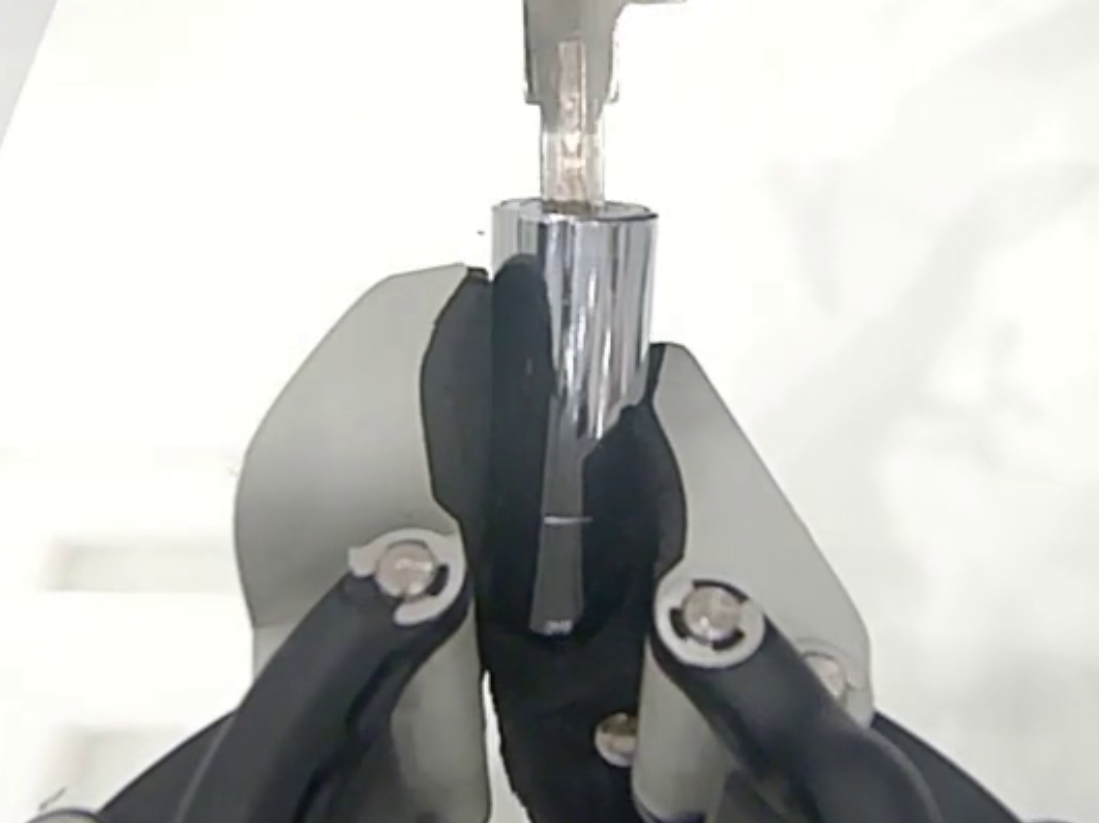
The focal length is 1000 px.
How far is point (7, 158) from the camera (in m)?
0.51
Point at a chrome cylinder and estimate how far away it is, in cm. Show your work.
Position in the image: (595, 259)
Endpoints: (574, 209), (574, 625)
Size in the image = 625 − 209 = 416 px
Real size ≈ 4.4 cm
Depth = focal length × real size ÷ size in the image = 1000 × 4.4 ÷ 416 = 10.6 cm
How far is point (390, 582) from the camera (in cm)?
8.2
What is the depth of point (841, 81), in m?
0.51
